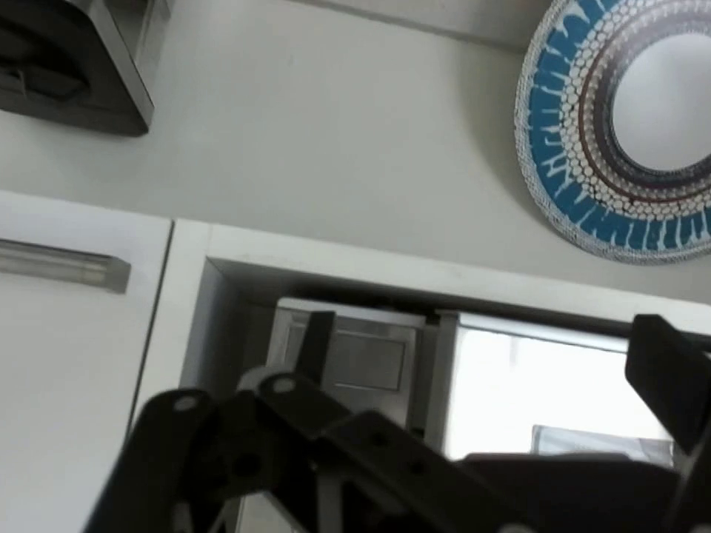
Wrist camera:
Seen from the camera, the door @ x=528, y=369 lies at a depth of 11.3 inches.
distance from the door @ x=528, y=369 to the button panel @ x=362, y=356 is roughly 3.6 inches
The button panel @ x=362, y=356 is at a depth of 12.3 inches.
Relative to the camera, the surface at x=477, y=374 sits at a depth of 11.0 inches.
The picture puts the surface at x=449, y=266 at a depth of 12.3 inches.
